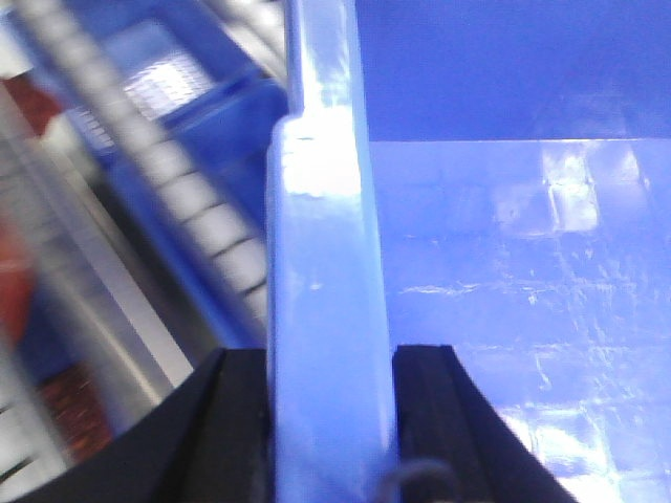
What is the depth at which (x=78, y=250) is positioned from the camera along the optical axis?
0.37 metres

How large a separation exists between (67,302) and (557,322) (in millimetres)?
309

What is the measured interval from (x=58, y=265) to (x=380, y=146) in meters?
0.24

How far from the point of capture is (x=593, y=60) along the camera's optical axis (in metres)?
0.28

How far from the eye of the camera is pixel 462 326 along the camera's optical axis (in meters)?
0.27

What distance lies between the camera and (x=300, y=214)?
0.11 meters

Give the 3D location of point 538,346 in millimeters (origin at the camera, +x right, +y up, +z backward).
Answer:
(113, -61, -271)

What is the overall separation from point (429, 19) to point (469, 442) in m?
0.22

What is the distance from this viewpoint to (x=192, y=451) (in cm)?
7.8

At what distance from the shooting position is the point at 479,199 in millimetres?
305

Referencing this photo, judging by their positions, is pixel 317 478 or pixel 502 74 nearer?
pixel 317 478

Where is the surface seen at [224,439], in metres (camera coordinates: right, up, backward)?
(-0.015, -0.032, -0.080)

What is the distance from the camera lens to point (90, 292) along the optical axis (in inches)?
14.22

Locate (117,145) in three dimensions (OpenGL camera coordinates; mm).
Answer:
(-163, 67, -420)

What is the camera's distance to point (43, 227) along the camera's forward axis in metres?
0.38

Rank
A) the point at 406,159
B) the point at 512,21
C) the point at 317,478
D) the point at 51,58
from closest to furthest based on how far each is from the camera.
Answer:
the point at 317,478, the point at 512,21, the point at 406,159, the point at 51,58

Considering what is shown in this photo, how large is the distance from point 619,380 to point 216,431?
26.3 cm

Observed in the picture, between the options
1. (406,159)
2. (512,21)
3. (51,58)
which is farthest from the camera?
(51,58)

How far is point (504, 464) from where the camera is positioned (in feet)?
0.24

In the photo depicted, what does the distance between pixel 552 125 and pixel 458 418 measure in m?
0.25

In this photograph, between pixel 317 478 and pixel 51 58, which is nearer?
pixel 317 478

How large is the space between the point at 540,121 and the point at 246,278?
0.678 feet

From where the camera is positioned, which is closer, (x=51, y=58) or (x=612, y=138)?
(x=612, y=138)
